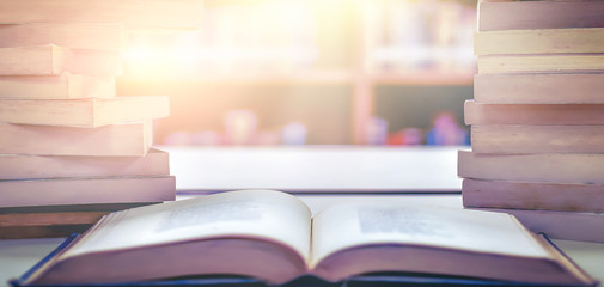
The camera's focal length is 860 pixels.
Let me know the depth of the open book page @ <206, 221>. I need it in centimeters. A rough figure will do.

52 centimeters

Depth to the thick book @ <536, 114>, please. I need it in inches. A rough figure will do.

24 inches

